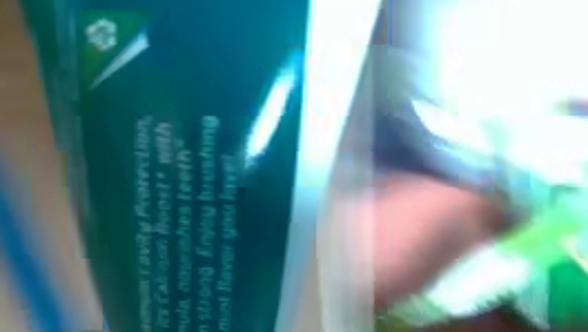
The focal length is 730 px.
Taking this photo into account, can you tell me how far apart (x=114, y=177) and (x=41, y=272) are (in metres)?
0.238

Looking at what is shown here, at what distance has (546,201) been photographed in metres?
0.322

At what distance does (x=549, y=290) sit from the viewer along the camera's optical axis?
335 millimetres

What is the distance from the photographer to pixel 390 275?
325mm

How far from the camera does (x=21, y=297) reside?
272 mm

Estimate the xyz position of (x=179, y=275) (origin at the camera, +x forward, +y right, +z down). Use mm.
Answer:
(60, -10, 9)

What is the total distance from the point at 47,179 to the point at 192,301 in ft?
0.780

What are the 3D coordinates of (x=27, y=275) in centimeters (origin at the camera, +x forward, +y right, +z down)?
(27.4, -10.5, 4.3)

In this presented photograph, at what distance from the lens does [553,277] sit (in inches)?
13.08

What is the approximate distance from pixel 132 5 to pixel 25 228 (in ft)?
0.795

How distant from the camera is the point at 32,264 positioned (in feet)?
0.903

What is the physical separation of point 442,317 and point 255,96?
0.958 ft

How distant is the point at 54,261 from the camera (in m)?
0.279

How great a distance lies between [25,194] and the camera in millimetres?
277

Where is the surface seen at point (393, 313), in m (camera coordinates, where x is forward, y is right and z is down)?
(0.324, 0.041, 0.064)

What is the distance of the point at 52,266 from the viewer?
0.913ft
